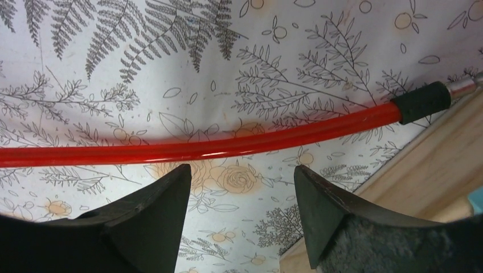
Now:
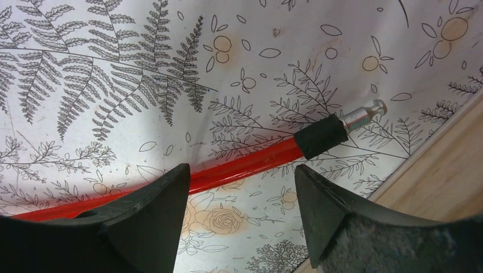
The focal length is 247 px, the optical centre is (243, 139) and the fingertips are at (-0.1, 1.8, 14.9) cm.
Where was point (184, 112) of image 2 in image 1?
[212, 58]
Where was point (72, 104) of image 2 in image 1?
[103, 42]
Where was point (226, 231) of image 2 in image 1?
[239, 190]
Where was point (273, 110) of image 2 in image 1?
[300, 63]
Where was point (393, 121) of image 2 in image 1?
[418, 85]
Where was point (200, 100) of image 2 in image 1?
[230, 47]
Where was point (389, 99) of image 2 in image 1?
[417, 61]
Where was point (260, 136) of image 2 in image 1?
[284, 90]
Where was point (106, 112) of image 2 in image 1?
[135, 53]
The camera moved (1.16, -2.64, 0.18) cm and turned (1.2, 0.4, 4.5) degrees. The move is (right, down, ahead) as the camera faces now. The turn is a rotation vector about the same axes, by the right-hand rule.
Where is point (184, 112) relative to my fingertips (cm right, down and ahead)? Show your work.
Same point in image 1: (212, 58)
Lens distortion: small
Without the rotation = (212, 58) rotated by (-1.2, -0.4, -4.5) degrees = (204, 66)
Shift in y = 66 - 112 = -46 px
Pixels from centre = 66 - 139 = -73 px
Depth = (focal length * move down - pixels from centre * move ahead) / shift = (247 * (-2.64) - (-73) * 0.18) / (-46) = (-652.08 - (-13.14)) / (-46) = -638.94 / (-46) = 13.9 cm
Right of the camera = (x - centre x) * depth / focal length = (184 - 243) * 13.9 / 247 = -3.3 cm
Down from the camera = (y - centre y) * depth / focal length = (112 - 139) * 13.9 / 247 = -1.5 cm
Offset = (right, down, depth) - fingertips = (-3.3, -1.5, 13.9) - (-0.1, 1.8, 14.9) = (-3.2, -3.3, -1.0) cm
Would the fingertips close on that exact spot? no
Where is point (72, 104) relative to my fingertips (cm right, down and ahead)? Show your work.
Same point in image 1: (103, 42)
Lens distortion: small
Without the rotation = (103, 42) rotated by (-1.2, -0.4, -4.5) degrees = (95, 59)
Shift in y = 59 - 104 = -45 px
Pixels from centre = 59 - 139 = -80 px
Depth = (focal length * move down - pixels from centre * move ahead) / shift = (247 * (-2.64) - (-80) * 0.18) / (-45) = (-652.08 - (-14.4)) / (-45) = -637.68 / (-45) = 14.2 cm
Right of the camera: about -10.0 cm
Down from the camera: about -2.0 cm
Offset = (right, down, depth) - fingertips = (-10.0, -2.0, 14.2) - (-0.1, 1.8, 14.9) = (-9.9, -3.8, -0.7) cm
Would the fingertips close on that exact spot? no
